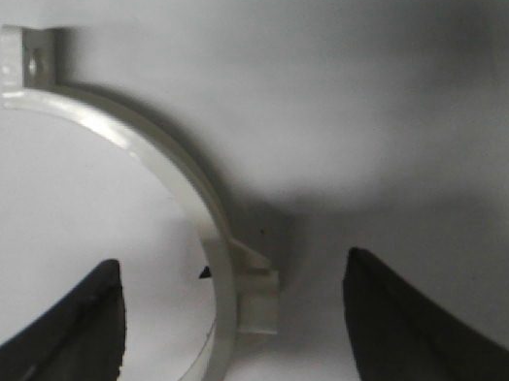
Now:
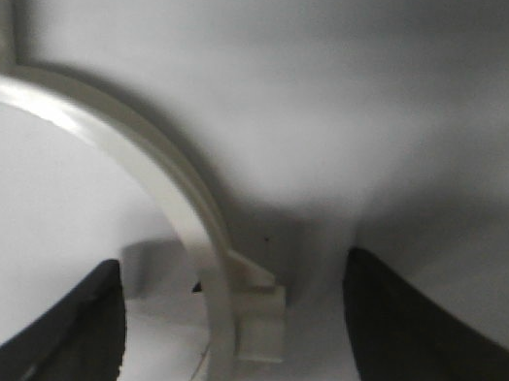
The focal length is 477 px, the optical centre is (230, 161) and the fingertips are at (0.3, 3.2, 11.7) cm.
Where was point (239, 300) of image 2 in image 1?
[240, 280]
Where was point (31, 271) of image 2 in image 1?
[62, 260]
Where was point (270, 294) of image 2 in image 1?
[266, 276]
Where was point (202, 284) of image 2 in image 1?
[209, 269]
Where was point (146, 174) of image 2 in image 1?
[166, 172]
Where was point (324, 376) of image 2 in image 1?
[317, 351]
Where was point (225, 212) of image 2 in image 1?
[227, 207]
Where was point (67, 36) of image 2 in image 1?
[99, 62]
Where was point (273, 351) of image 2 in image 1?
[269, 324]
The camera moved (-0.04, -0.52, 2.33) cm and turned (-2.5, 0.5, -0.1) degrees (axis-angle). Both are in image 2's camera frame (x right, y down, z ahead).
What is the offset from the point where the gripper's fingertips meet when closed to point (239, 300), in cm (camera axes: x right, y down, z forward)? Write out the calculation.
Match in image 1: (240, 280)
Lens distortion: small
Without the rotation = (240, 280) rotated by (2.5, -0.5, 0.1) degrees = (236, 258)
Parallax in y = 258 - 300 = -42 px
Pixels from centre = 258 - 161 = 97 px
Depth = (focal length * move down - pixels from centre * move ahead) / parallax = (477 * (-0.52) - 97 * 2.33) / (-42) = (-248.04 - 226.01) / (-42) = -474.05 / (-42) = 11.3 cm
Right of the camera = (x - centre x) * depth / focal length = (239 - 230) * 11.3 / 477 = 0.2 cm
Down from the camera = (y - centre y) * depth / focal length = (300 - 161) * 11.3 / 477 = 3.3 cm
Offset = (right, down, depth) - fingertips = (0.2, 3.3, 11.3) - (0.3, 3.2, 11.7) = (-0.1, 0.1, -0.4) cm
Between the fingers? yes
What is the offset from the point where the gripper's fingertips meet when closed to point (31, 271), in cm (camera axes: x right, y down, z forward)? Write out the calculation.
Match in image 1: (62, 260)
Lens distortion: small
Without the rotation = (62, 260) rotated by (2.5, -0.5, 0.1) degrees = (59, 238)
Parallax in y = 238 - 271 = -33 px
Pixels from centre = 238 - 161 = 77 px
Depth = (focal length * move down - pixels from centre * move ahead) / parallax = (477 * (-0.52) - 77 * 2.33) / (-33) = (-248.04 - 179.41) / (-33) = -427.45 / (-33) = 13.0 cm
Right of the camera = (x - centre x) * depth / focal length = (31 - 230) * 13.0 / 477 = -5.4 cm
Down from the camera = (y - centre y) * depth / focal length = (271 - 161) * 13.0 / 477 = 3.0 cm
Offset = (right, down, depth) - fingertips = (-5.4, 3.0, 13.0) - (0.3, 3.2, 11.7) = (-5.7, -0.2, 1.3) cm
Between the fingers? no
